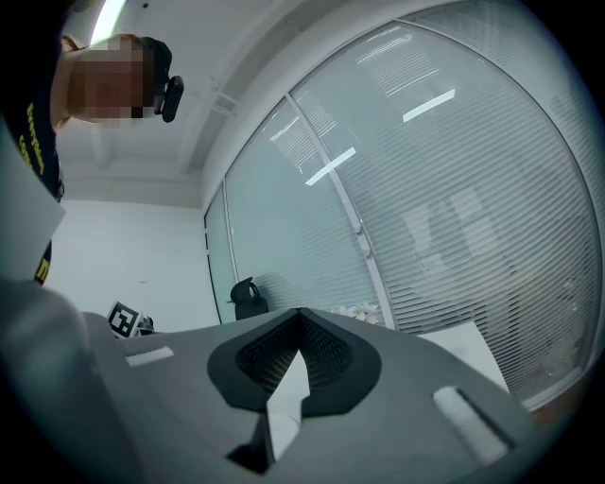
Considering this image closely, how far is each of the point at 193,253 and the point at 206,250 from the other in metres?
0.200

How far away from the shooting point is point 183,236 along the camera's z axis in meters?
1.745

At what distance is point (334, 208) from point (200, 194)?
2699 millimetres

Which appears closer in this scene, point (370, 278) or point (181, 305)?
point (370, 278)

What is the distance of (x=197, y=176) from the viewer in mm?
2340

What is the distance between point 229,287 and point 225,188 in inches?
42.83

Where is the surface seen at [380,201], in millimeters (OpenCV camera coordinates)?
(298, -146, 493)

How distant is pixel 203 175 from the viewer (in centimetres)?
222.5

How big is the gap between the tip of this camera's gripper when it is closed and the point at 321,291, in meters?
0.596

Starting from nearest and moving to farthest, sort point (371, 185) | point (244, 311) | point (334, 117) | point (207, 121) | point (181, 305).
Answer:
1. point (371, 185)
2. point (334, 117)
3. point (244, 311)
4. point (181, 305)
5. point (207, 121)

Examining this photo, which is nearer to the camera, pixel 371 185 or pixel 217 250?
pixel 371 185

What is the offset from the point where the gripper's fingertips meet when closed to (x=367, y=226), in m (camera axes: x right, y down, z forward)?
(0.261, -0.107, 0.420)

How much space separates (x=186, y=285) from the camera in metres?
1.555

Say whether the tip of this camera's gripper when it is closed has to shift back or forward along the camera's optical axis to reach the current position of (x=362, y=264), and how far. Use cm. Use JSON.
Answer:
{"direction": "forward", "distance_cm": 43.3}

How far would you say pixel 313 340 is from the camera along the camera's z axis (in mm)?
84

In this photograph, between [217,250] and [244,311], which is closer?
[244,311]

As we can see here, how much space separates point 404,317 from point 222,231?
65.39 inches

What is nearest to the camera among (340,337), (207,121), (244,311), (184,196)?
(340,337)

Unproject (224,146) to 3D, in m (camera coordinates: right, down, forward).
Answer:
(-1.047, -1.255, 1.577)

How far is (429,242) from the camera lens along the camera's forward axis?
0.385 metres

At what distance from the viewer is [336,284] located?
61.4 cm

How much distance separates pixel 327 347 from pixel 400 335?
0.139 feet

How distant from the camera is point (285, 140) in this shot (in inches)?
32.51

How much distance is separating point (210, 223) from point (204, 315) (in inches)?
49.74

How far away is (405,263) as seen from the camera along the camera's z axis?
438 millimetres

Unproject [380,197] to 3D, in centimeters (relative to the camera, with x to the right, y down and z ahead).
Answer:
(29.9, -16.4, 49.2)

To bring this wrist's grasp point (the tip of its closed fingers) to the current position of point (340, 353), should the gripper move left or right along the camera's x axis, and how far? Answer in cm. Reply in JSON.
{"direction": "right", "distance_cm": 2.7}
